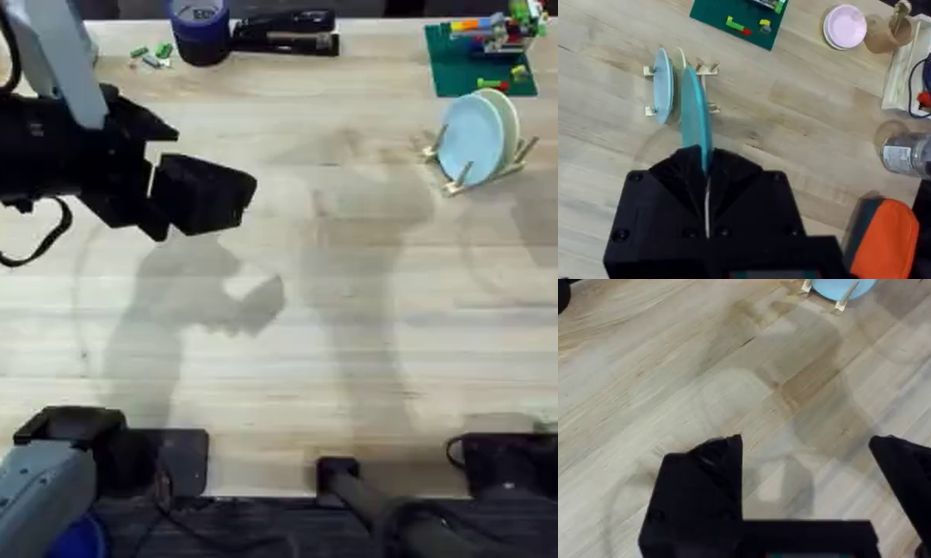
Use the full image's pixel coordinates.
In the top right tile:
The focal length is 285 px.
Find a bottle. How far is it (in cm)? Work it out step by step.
Location: (917, 155)
Opposite edges: (914, 132), (914, 177)
Span in pixels = 177 - 132 = 45 px
Real span ≈ 8.4 cm
Depth = focal length · real span / span in pixels = 285 · 8.4 / 45 = 53.2 cm
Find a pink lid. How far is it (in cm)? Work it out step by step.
Location: (845, 25)
Opposite edges: (822, 26), (867, 26)
Span in pixels = 867 - 822 = 45 px
Real span ≈ 8.6 cm
Depth = focal length · real span / span in pixels = 285 · 8.6 / 45 = 54.5 cm
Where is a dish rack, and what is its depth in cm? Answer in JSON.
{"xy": [702, 71], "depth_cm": 49.2}
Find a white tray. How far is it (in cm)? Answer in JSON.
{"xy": [907, 66], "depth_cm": 54.9}
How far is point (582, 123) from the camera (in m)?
0.474
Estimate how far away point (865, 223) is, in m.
0.540
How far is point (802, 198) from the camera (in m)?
0.545
